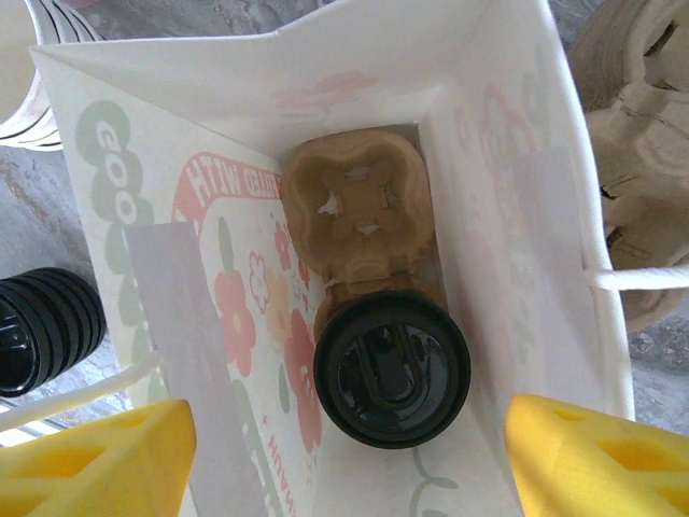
The bag near (506, 129) would end up on which side, left or right, if the picture were turned through 180°? Format: JSON
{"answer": "left"}
Turn this picture through a half turn: is the bag near (506, 129) then on the left or right of it? Format: JSON
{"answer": "left"}
